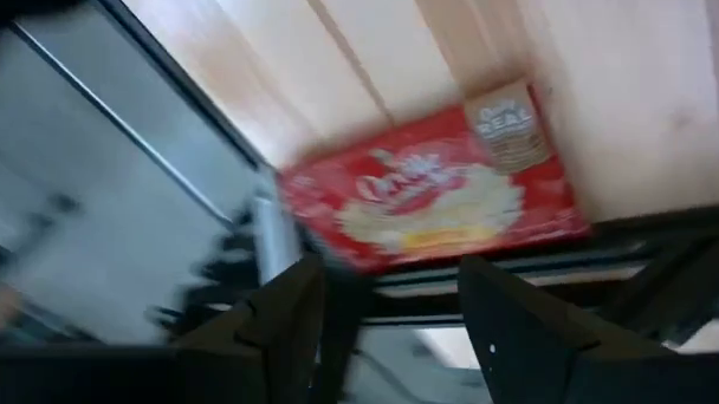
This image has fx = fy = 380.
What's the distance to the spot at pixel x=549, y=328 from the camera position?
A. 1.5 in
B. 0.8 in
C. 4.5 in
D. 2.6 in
D
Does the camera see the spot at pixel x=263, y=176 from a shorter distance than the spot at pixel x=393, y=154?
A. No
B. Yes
A
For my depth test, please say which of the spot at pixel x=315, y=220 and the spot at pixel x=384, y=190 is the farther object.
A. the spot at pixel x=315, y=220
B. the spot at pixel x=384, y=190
A
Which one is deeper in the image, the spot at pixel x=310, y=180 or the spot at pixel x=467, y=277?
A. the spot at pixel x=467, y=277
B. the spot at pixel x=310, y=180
B
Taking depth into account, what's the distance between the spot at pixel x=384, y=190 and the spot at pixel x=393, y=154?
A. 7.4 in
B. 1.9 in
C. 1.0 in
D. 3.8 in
C
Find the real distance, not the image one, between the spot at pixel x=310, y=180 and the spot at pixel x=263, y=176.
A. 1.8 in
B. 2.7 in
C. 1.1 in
A
